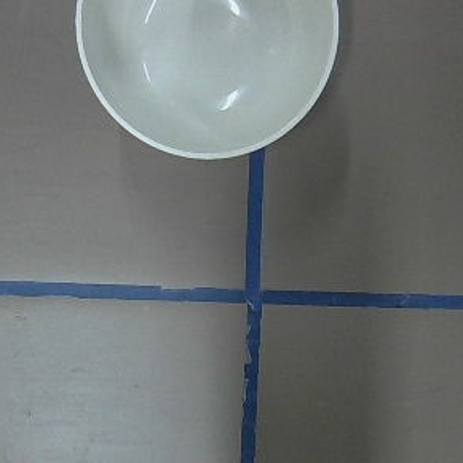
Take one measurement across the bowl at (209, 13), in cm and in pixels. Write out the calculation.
Real size ≈ 15.6 cm
Edges: (77, 34), (337, 34)
Size in the image = 337 - 77 = 260 px
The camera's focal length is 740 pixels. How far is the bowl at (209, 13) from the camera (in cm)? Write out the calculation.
Distance = focal length × real size / size in the image = 740 × 15.6 / 260 = 44.4 cm
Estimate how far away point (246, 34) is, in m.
0.489
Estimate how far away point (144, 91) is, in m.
0.486
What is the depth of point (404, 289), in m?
0.510
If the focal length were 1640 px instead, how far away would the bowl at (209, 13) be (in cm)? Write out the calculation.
Distance = focal length × real size / size in the image = 1640 × 15.6 / 260 = 98.4 cm
